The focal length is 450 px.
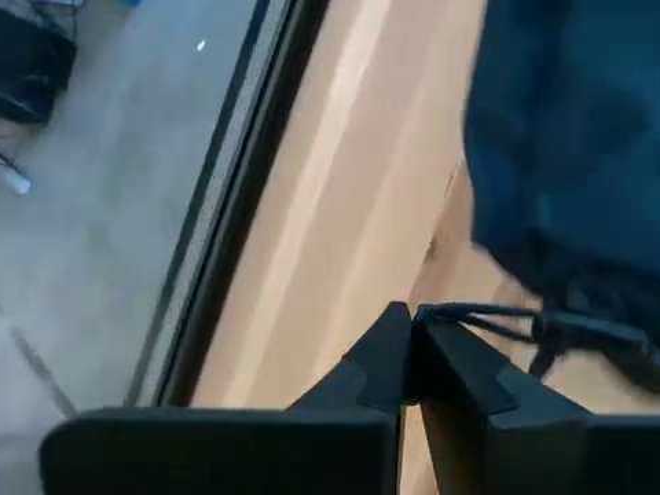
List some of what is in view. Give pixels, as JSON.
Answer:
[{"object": "thin dark zipper-pull cord", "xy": [469, 319]}]

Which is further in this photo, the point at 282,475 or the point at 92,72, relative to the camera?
the point at 92,72

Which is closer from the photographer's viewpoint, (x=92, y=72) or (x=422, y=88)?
(x=422, y=88)

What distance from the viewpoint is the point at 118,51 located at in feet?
6.94

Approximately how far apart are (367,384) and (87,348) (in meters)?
2.14

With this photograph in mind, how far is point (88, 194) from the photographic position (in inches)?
82.46

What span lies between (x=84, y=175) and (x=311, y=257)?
7.134ft

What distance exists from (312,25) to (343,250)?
0.519 feet

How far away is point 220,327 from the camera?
0.34m

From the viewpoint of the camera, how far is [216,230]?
0.34 meters

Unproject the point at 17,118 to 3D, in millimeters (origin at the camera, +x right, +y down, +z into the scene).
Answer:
(-1573, -649, 2397)

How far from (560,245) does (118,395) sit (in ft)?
6.08

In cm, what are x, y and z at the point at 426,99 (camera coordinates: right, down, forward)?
(5.8, -8.8, 26.1)

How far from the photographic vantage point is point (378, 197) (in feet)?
0.91

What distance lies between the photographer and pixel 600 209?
18.9 cm

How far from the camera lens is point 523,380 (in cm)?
6.6

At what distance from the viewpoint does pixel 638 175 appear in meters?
0.18

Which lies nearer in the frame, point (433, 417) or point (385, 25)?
point (433, 417)
